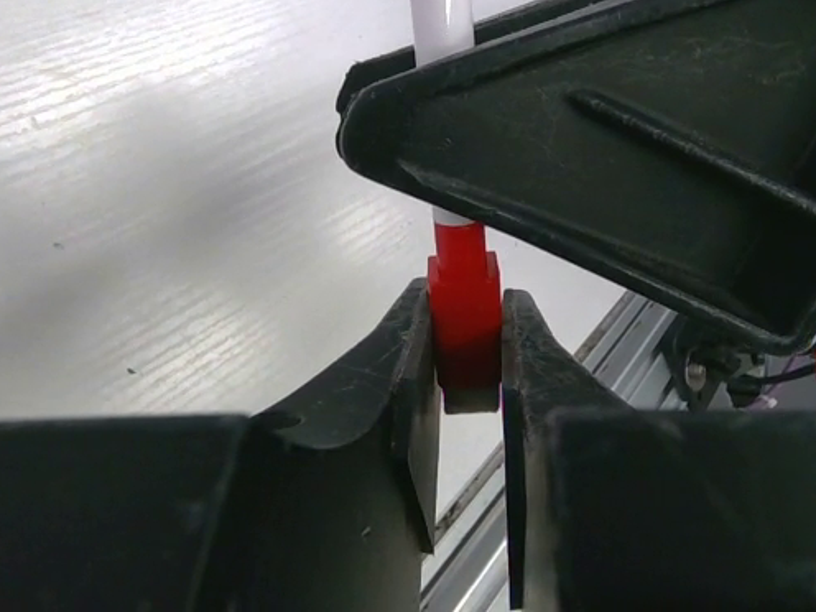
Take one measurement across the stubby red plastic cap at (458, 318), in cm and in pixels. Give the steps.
Actual span: about 1.3 cm
Edge pixels: (431, 318), (500, 318)
Span in the image = 500 - 431 = 69 px
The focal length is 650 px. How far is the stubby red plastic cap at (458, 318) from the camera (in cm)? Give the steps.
Distance from the camera = focal length * actual span / span in the image = 650 * 1.3 / 69 = 12.2 cm
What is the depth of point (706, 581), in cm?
2.9
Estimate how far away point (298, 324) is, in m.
0.247
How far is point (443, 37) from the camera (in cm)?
9.6
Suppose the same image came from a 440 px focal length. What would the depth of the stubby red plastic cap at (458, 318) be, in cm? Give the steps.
Distance from the camera = focal length * actual span / span in the image = 440 * 1.3 / 69 = 8.3 cm
